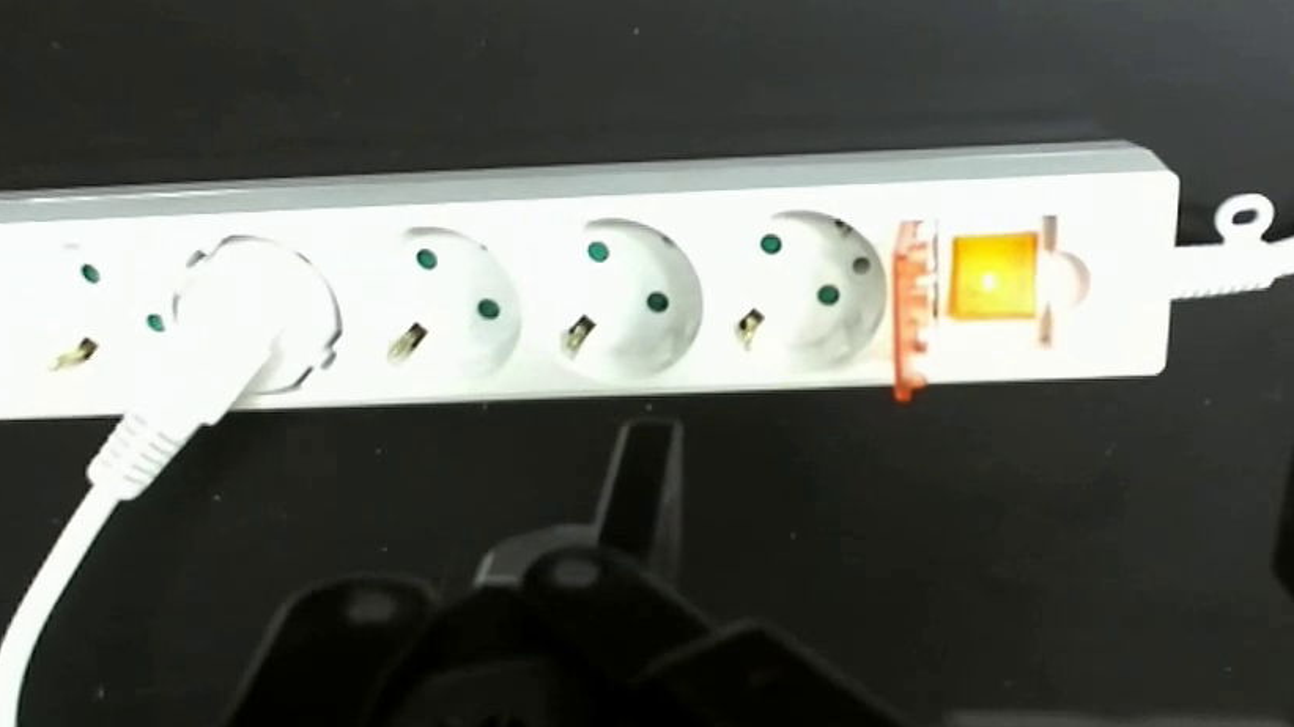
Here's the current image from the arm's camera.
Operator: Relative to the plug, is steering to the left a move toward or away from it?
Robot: toward
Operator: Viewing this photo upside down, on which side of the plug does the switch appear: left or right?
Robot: left
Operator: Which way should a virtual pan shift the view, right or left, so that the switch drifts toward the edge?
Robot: left
